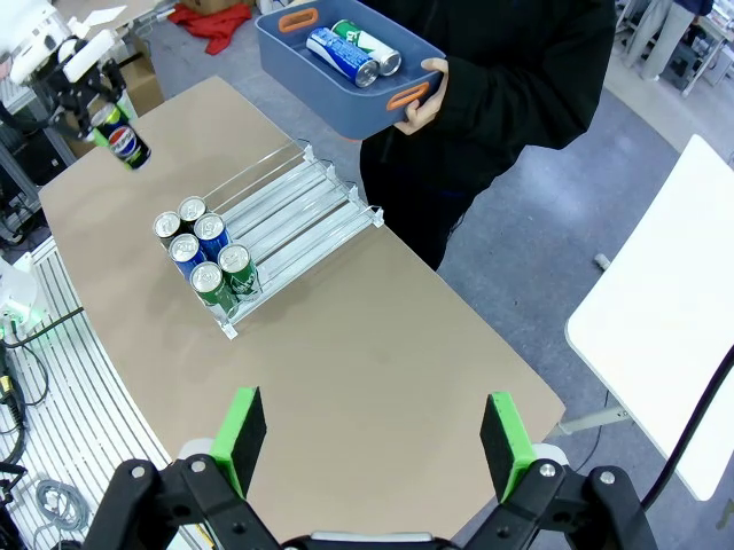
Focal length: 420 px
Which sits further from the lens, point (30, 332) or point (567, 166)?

Of point (567, 166) and point (30, 332), the more remote from the camera is point (567, 166).

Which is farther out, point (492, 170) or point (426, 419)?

Comparing how far point (492, 170) and point (426, 419) are from the camera, the farther is point (492, 170).

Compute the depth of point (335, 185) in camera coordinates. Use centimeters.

Point (335, 185) has a depth from the camera of 85.3 centimeters.

